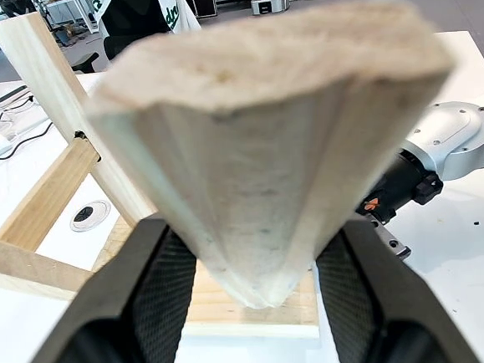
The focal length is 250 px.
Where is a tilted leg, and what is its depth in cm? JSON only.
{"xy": [264, 141], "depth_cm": 4.3}
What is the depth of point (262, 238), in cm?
6.7
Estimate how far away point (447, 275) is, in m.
0.228
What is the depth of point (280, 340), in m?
0.208
